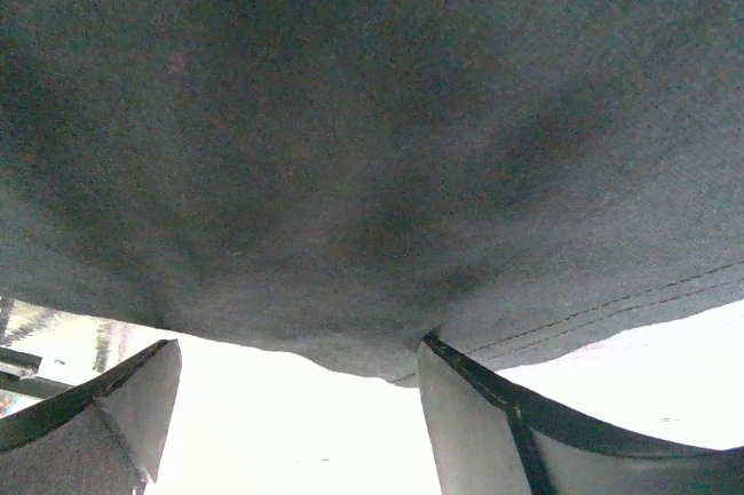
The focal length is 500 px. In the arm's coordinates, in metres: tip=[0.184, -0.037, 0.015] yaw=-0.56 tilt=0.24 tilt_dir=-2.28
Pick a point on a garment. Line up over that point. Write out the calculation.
Garment: pixel (331, 177)
Going straight down, the gripper lands at: (296, 338)
Error right in the image: about 0.005 m
Error up in the image: about 0.079 m
Image right, in the arm's axes = (cos(yaw), sin(yaw)) = (cos(-0.56), sin(-0.56)) = (0.847, -0.531)
Image up, in the arm's axes = (-sin(yaw), cos(yaw)) = (0.531, 0.847)
Move = error right * image right + error up * image up = 0.005 * (0.847, -0.531) + 0.079 * (0.531, 0.847) = (0.046, 0.064) m
New position = tip + move = (0.184, -0.037) + (0.046, 0.064) = (0.230, 0.027) m
Distance to move = sqrt(0.046^2 + 0.064^2) = 0.079 m
Lined up before the move (within 0.02 m)? 0.079 >= 0.02, so no
